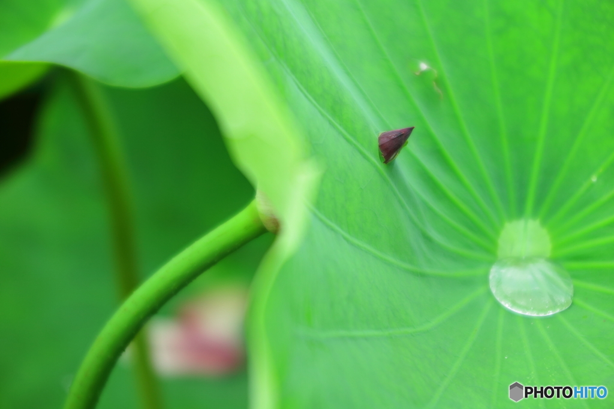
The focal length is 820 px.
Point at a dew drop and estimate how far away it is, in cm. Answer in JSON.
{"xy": [529, 272], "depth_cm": 23.0}
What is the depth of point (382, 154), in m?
0.197
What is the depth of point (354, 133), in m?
0.194
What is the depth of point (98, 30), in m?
0.255
